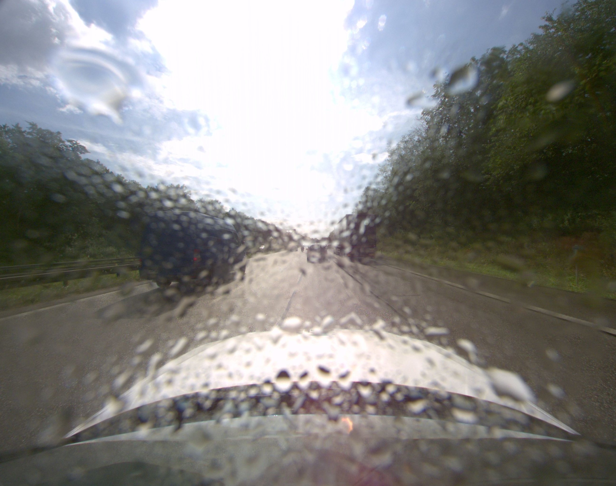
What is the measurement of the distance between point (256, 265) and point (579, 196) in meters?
20.3

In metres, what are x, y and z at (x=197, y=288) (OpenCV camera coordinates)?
(-3.56, 1.43, 7.15)

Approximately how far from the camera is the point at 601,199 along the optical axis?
11.9 metres

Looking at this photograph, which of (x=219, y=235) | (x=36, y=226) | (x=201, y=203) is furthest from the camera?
(x=201, y=203)

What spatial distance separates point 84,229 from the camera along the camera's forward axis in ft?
108

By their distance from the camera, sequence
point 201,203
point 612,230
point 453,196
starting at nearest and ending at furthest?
point 612,230, point 453,196, point 201,203

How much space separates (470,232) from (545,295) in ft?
51.2

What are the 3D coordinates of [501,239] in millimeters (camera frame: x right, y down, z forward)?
(12777, -130, 15585)

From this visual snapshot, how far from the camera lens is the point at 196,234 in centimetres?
740

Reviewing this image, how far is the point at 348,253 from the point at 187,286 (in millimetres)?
14505

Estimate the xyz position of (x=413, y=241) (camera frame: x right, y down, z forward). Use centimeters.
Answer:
(1294, -1, 2949)

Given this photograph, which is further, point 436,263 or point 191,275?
point 436,263

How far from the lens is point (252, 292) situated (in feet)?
23.8

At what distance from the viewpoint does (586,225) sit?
11.5 meters

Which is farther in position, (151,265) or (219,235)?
(219,235)

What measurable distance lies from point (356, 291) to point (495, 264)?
1172 centimetres

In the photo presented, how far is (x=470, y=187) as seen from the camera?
68.1 ft

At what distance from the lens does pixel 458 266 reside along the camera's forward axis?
555 inches

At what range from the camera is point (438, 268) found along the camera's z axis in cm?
1308

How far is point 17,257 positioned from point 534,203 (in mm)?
49872

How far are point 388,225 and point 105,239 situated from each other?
50473mm

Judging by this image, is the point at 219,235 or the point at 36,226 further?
the point at 36,226

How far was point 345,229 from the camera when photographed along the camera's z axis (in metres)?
19.4
